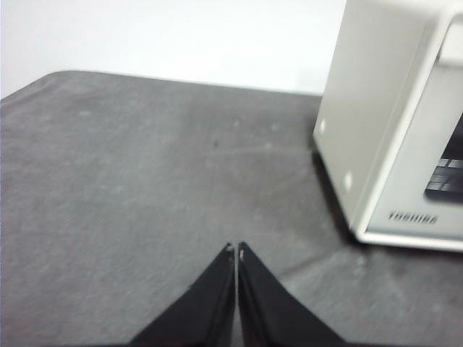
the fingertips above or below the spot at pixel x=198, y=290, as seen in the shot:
above
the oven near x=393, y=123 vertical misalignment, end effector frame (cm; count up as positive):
2.3
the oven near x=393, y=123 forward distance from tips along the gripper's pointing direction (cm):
12.5
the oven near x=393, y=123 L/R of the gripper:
right
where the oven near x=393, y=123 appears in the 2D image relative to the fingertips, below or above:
above
